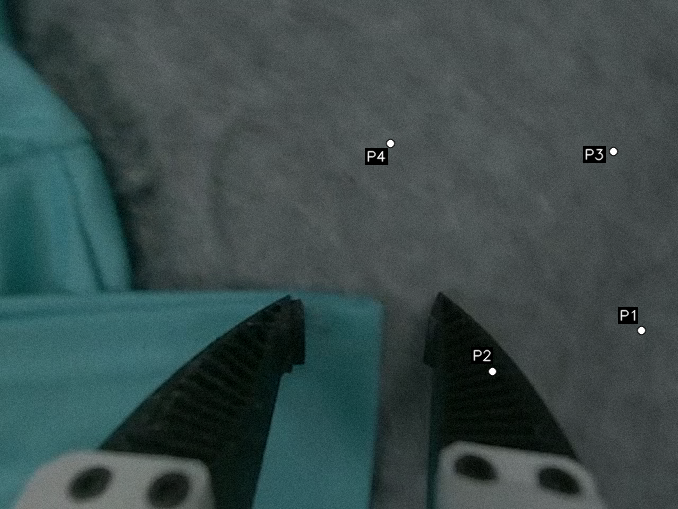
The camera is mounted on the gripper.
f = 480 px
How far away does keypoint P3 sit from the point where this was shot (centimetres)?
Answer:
12.5
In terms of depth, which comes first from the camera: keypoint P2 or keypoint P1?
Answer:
keypoint P2
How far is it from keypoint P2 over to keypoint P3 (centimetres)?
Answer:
6.9
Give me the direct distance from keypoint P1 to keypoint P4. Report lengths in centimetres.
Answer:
8.8
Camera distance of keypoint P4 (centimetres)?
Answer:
13.0
